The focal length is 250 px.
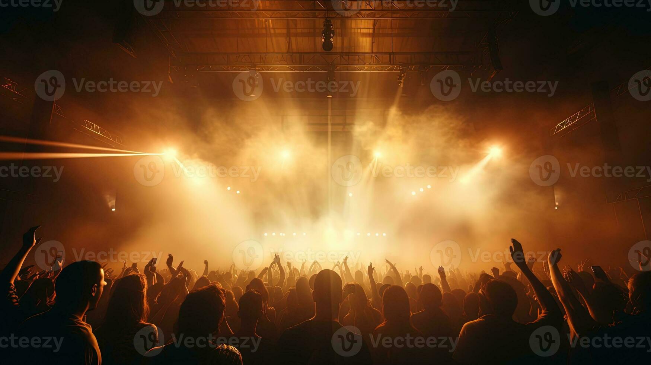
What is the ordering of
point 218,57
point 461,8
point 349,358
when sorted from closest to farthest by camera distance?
point 349,358 → point 461,8 → point 218,57

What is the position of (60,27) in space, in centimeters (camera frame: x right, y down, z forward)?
(-731, -429, 695)

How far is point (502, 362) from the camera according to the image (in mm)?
1847

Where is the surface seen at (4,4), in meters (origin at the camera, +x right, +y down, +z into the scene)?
(-7.72, -4.28, 6.05)

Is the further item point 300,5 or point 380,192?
point 380,192

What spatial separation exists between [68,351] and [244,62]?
826 centimetres

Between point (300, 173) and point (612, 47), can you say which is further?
point (300, 173)

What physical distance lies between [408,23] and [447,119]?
534 centimetres

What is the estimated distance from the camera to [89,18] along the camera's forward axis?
6.95 meters

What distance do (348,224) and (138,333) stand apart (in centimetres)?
1536

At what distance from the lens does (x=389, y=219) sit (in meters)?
16.6

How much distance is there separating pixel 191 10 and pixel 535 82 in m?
11.8

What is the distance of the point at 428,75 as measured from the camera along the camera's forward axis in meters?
9.24

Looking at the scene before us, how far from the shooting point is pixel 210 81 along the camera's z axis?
10.3m

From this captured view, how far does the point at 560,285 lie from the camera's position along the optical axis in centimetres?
212

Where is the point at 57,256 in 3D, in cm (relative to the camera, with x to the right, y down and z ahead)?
(-375, 104, 352)

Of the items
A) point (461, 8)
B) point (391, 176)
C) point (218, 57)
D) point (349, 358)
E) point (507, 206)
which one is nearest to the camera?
point (349, 358)

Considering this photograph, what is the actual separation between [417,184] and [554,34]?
895cm

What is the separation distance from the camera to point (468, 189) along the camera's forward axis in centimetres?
1358

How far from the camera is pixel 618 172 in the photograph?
26.3 ft

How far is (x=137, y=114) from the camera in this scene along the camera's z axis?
10492 millimetres

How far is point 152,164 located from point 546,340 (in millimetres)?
14250

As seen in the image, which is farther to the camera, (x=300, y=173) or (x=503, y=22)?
(x=300, y=173)
